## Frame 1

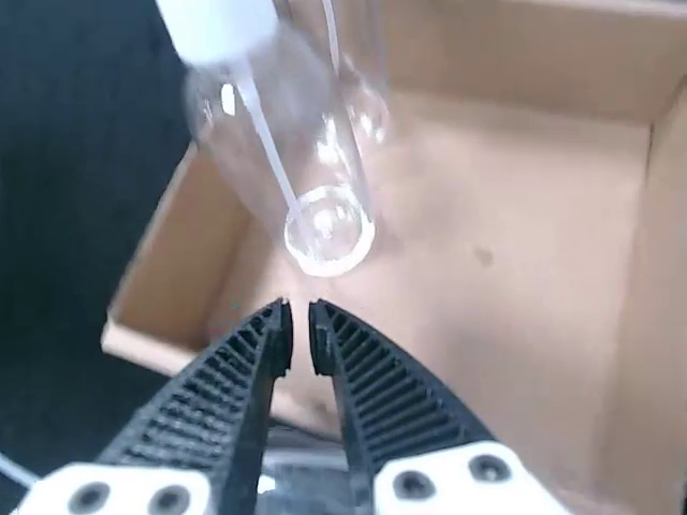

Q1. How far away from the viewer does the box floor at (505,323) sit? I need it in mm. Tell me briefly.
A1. Approximately 172 millimeters.

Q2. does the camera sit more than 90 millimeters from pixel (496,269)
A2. yes

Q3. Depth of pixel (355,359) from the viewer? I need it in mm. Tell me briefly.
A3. 106 millimeters, roughly.

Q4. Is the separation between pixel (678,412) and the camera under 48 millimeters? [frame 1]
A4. no

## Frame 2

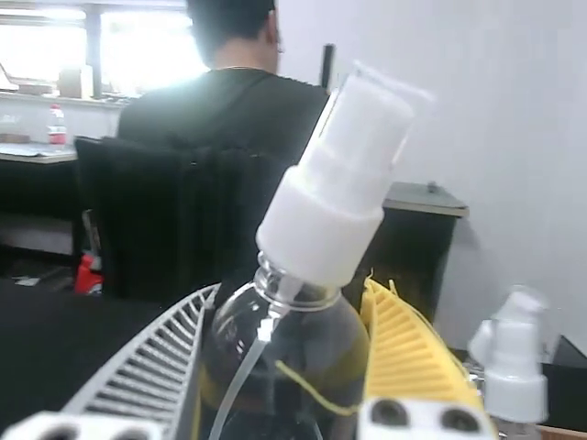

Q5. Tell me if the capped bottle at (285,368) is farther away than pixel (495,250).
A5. no

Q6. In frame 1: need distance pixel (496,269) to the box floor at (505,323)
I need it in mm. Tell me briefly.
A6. 20 millimeters

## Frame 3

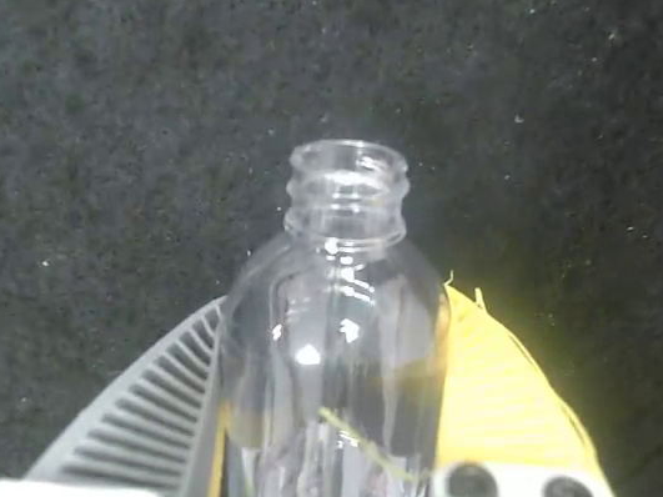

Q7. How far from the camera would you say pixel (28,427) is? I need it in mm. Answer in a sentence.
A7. It's about 150 millimeters away.

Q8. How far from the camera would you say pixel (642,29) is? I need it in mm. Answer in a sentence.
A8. That's 120 millimeters.

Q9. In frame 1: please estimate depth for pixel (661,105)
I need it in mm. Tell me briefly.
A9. 177 millimeters or so.

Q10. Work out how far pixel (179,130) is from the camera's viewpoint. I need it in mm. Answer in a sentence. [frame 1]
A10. Pixel (179,130) sits about 242 millimeters away.

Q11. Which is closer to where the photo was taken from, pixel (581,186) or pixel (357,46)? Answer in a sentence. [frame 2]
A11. Pixel (581,186) sits closer.

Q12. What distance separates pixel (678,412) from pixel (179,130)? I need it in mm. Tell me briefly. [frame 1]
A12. approx 226 millimeters

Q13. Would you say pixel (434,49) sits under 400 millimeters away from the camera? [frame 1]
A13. yes

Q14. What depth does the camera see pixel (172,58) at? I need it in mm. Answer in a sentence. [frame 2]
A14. It's roughly 2162 millimeters from the lens.

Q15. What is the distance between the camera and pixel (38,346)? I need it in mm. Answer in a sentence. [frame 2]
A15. I'd say 387 millimeters.

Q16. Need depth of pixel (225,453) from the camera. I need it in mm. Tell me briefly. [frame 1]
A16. Depth: 82 millimeters.

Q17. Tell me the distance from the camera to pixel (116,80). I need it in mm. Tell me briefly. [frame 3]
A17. Estimated at 119 millimeters.

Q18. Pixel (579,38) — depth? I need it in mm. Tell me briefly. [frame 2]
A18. Estimated at 1390 millimeters.

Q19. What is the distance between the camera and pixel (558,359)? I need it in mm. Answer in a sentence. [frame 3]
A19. It's roughly 150 millimeters from the lens.

